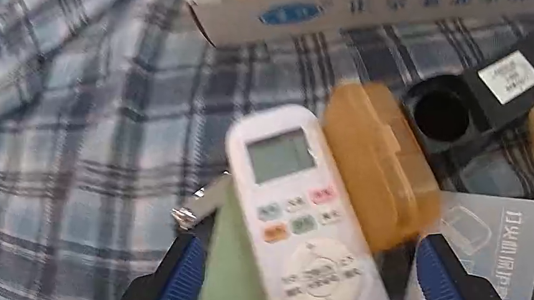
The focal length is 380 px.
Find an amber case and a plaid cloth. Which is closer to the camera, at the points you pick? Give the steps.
Amber case: pixel (379, 161), depth ≈ 12.4 cm
Plaid cloth: pixel (61, 92), depth ≈ 20.6 cm
Compare the depths: 12.4 < 20.6
Closer to the camera: amber case
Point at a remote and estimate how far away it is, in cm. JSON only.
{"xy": [317, 267], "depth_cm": 13.0}
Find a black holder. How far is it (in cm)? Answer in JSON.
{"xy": [491, 99], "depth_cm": 16.1}
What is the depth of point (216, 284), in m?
0.145
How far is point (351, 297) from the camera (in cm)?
12.4
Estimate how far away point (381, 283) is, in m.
0.129
